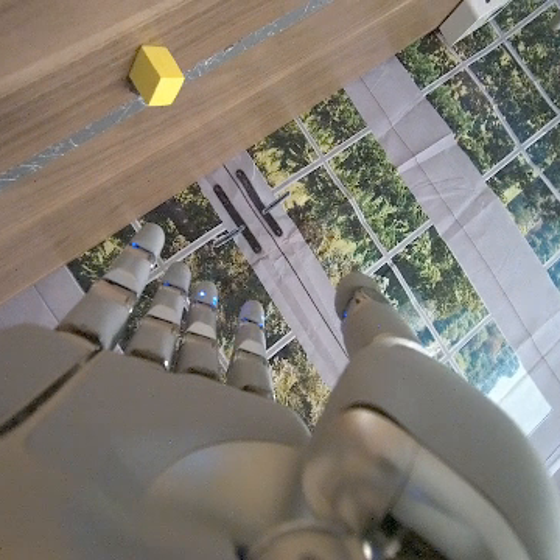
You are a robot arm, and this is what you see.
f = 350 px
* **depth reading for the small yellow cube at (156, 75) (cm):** 24.3
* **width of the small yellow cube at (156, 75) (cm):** 3.3
